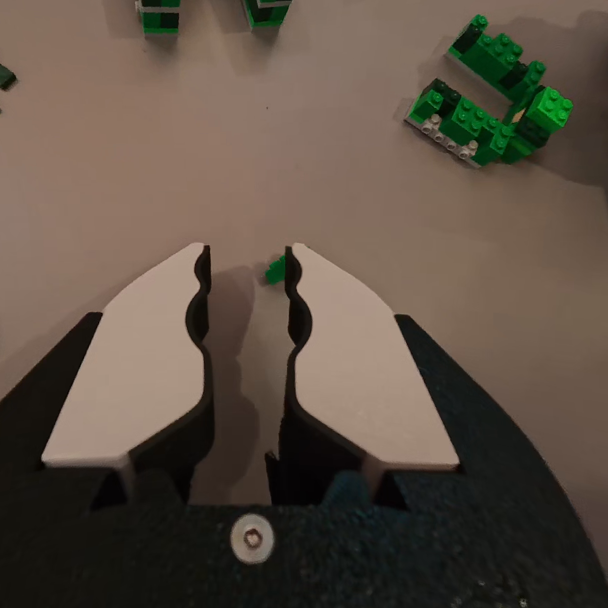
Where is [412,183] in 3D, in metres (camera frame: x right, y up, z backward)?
(0.054, 0.063, -0.201)

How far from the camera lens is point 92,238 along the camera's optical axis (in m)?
0.14

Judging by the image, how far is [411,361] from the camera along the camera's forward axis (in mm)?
87

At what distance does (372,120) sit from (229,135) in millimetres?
76

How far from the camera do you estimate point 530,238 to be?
221mm

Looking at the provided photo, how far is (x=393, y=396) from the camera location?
7.9 cm

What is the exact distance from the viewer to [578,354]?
0.22 meters

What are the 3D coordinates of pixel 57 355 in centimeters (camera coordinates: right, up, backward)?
(-5.4, -1.1, -7.6)

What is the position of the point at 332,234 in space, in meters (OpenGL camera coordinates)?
(0.012, 0.035, -0.183)

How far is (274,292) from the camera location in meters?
0.17

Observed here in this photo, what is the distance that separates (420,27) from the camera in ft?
0.70

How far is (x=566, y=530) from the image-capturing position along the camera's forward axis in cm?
6.3

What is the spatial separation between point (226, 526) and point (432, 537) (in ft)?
0.09

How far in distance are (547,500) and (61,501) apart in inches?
2.89

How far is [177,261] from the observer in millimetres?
109

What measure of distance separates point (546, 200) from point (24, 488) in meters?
0.26

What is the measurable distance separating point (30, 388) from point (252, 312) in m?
0.10
